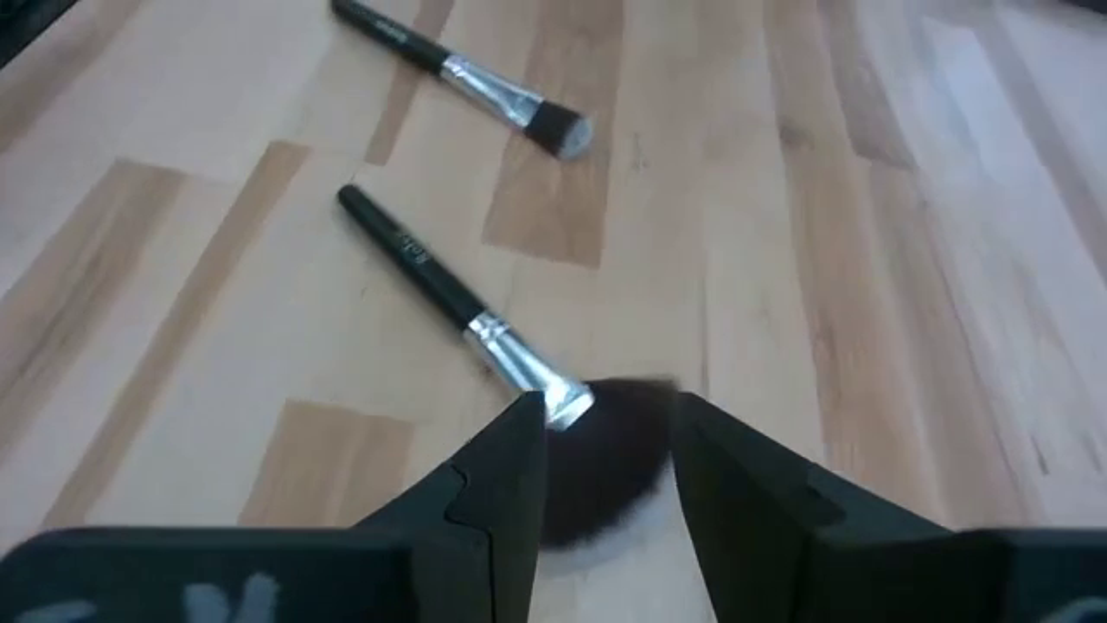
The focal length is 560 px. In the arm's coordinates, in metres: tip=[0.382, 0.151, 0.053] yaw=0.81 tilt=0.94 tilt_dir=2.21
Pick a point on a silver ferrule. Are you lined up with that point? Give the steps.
Silver ferrule: pixel (509, 355)
Going straight down, the gripper lands at: (539, 498)
Offset right in the picture ≈ -0.012 m
Offset up in the picture ≈ 0.041 m
Picture right, in the arm's axes = (cos(yaw), sin(yaw)) = (cos(0.81), sin(0.81)) = (0.689, 0.724)
Picture up, in the arm's axes = (-sin(yaw), cos(yaw)) = (-0.724, 0.689)
Move = offset right × picture right + offset up × picture up = -0.012 × (0.689, 0.724) + 0.041 × (-0.724, 0.689) = (-0.038, 0.020) m
Target = tip + move = (0.382, 0.151) + (-0.038, 0.020) = (0.344, 0.171) m
Distance to move = √((-0.038)² + 0.020²) = 0.043 m
Lined up (within 0.02 m)? 0.043 ≥ 0.02, so no
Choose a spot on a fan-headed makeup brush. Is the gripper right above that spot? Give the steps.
Fan-headed makeup brush: pixel (609, 414)
Going straight down, the gripper lands at: (539, 498)
Offset right in the picture ≈ 0.022 m
Offset up in the picture ≈ 0.028 m
Picture right, in the arm's axes = (cos(yaw), sin(yaw)) = (cos(0.81), sin(0.81)) = (0.689, 0.724)
Picture up, in the arm's axes = (-sin(yaw), cos(yaw)) = (-0.724, 0.689)
Move = offset right × picture right + offset up × picture up = 0.022 × (0.689, 0.724) + 0.028 × (-0.724, 0.689) = (-0.005, 0.035) m
Target = tip + move = (0.382, 0.151) + (-0.005, 0.035) = (0.377, 0.186) m
Distance to move = √((-0.005)² + 0.035²) = 0.035 m
Lined up (within 0.02 m)? 0.035 ≥ 0.02, so no
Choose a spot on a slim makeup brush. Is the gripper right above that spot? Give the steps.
Slim makeup brush: pixel (556, 127)
Going straight down, the gripper lands at: (539, 498)
Offset right in the picture ≈ 0.003 m
Offset up in the picture ≈ 0.151 m
Picture right, in the arm's axes = (cos(yaw), sin(yaw)) = (cos(0.81), sin(0.81)) = (0.689, 0.724)
Picture up, in the arm's axes = (-sin(yaw), cos(yaw)) = (-0.724, 0.689)
Move = offset right × picture right + offset up × picture up = 0.003 × (0.689, 0.724) + 0.151 × (-0.724, 0.689) = (-0.107, 0.106) m
Target = tip + move = (0.382, 0.151) + (-0.107, 0.106) = (0.275, 0.257) m
Distance to move = √((-0.107)² + 0.106²) = 0.151 m
Lined up (within 0.02 m)? 0.151 ≥ 0.02, so no
